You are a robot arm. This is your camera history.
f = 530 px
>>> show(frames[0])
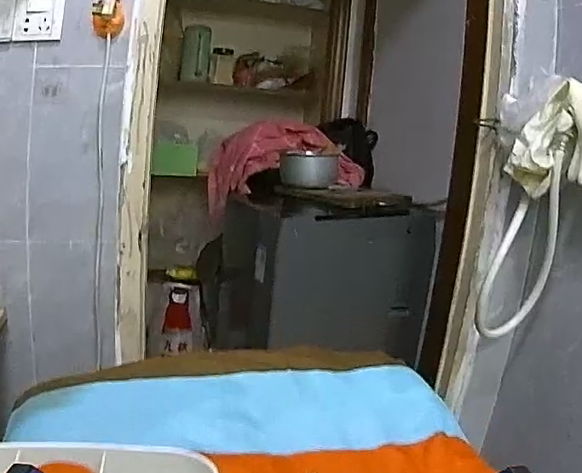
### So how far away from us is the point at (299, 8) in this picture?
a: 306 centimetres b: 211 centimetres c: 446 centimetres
b: 211 centimetres

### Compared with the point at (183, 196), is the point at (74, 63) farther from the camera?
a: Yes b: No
b: No

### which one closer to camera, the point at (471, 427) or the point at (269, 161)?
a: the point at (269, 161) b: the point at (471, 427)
b: the point at (471, 427)

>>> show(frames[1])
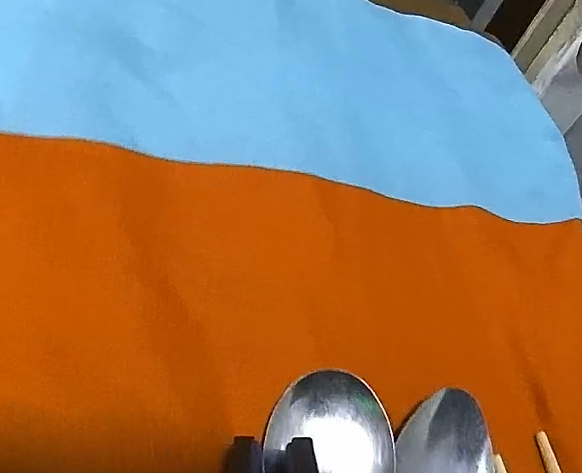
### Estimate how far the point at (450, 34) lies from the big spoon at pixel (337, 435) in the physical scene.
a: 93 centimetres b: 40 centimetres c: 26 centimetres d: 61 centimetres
c: 26 centimetres

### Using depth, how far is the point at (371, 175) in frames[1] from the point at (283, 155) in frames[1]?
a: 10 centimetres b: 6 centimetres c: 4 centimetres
c: 4 centimetres

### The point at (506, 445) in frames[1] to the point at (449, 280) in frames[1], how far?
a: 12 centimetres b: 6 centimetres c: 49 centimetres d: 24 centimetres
b: 6 centimetres

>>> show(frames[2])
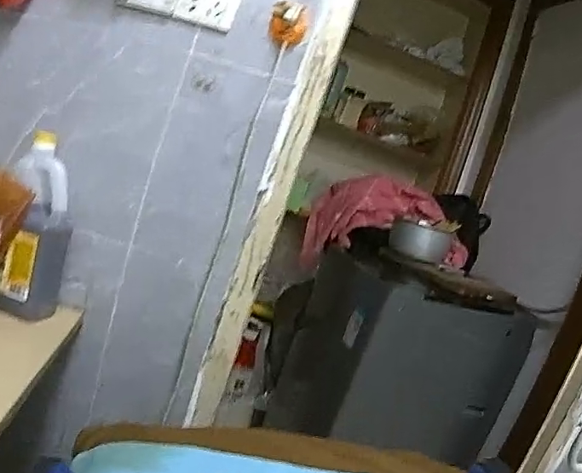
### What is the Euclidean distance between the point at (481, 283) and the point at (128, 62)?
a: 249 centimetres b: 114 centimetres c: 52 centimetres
b: 114 centimetres

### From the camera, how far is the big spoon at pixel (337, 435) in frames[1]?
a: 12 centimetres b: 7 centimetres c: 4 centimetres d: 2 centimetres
a: 12 centimetres

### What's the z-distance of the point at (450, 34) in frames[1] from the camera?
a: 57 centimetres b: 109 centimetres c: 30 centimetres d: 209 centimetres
c: 30 centimetres

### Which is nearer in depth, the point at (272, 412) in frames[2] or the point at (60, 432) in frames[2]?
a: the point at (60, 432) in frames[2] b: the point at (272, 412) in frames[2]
a: the point at (60, 432) in frames[2]

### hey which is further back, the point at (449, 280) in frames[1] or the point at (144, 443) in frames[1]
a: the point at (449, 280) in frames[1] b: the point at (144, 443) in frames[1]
a: the point at (449, 280) in frames[1]

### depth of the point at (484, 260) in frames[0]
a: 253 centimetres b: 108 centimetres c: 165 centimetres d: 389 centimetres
b: 108 centimetres

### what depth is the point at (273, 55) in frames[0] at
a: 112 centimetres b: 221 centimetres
b: 221 centimetres

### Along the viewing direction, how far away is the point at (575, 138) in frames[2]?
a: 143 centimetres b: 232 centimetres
a: 143 centimetres

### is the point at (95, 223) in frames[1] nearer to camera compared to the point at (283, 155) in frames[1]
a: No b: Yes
b: Yes

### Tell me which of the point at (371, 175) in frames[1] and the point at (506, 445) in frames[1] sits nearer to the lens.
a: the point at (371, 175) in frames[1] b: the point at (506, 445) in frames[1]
b: the point at (506, 445) in frames[1]

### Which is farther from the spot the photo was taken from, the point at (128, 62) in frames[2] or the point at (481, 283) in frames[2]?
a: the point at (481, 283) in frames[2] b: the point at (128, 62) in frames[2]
a: the point at (481, 283) in frames[2]

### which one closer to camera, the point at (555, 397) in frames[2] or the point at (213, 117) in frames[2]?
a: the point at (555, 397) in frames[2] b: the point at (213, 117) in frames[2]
b: the point at (213, 117) in frames[2]

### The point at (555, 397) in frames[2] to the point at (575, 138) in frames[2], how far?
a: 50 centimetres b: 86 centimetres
b: 86 centimetres

